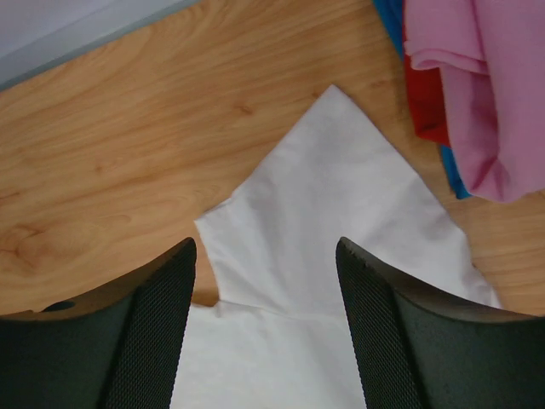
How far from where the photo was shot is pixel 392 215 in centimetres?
24.5

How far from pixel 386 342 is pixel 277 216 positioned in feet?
0.598

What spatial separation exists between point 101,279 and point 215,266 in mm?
124

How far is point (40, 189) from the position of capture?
0.322 metres

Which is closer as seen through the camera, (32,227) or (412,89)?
(412,89)

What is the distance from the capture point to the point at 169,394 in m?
0.111

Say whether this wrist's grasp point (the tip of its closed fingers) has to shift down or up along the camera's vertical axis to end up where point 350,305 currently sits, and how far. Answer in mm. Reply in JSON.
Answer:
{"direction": "down", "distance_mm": 20}

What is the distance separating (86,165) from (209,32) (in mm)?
165

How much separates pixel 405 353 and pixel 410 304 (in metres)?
0.011

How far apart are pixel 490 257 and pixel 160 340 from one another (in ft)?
0.769

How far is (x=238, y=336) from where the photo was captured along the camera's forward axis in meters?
0.295

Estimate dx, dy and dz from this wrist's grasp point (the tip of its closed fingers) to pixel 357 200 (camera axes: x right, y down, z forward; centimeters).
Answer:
(6.8, -2.2, 10.0)

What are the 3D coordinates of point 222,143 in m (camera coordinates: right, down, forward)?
(-0.037, -0.048, 0.269)

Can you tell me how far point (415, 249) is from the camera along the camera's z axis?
0.799ft

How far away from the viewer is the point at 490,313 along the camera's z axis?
0.068 metres

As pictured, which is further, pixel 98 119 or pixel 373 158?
pixel 98 119

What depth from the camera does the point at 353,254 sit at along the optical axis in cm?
12.3

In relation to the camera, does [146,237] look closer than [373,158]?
No

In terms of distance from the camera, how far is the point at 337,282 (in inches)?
10.40

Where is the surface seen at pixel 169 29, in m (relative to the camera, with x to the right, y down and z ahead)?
(-0.080, -0.140, 0.263)

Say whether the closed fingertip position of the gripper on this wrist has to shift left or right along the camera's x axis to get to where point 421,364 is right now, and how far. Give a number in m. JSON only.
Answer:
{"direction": "right", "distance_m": 0.033}

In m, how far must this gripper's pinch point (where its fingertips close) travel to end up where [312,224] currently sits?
0.117

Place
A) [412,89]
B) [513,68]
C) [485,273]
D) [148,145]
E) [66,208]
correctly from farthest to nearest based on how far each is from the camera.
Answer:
1. [66,208]
2. [148,145]
3. [485,273]
4. [412,89]
5. [513,68]

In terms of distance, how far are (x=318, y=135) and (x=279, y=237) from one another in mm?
86

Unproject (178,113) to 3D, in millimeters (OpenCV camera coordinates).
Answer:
(-75, -74, 274)

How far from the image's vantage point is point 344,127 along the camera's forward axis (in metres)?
0.242

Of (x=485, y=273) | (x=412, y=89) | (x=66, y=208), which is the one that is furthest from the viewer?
(x=66, y=208)
